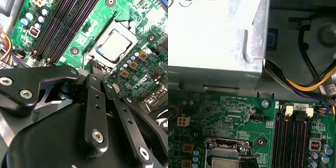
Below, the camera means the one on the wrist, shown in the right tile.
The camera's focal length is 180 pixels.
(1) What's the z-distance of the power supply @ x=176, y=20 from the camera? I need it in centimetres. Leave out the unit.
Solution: 7
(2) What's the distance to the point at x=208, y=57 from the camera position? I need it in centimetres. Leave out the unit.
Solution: 7
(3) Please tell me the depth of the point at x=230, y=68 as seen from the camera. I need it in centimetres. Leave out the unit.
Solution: 7
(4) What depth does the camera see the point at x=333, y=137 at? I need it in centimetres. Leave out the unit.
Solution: 21
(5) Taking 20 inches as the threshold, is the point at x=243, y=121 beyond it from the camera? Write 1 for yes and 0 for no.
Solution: 0
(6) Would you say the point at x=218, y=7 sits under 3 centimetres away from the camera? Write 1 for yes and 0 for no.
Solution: 0
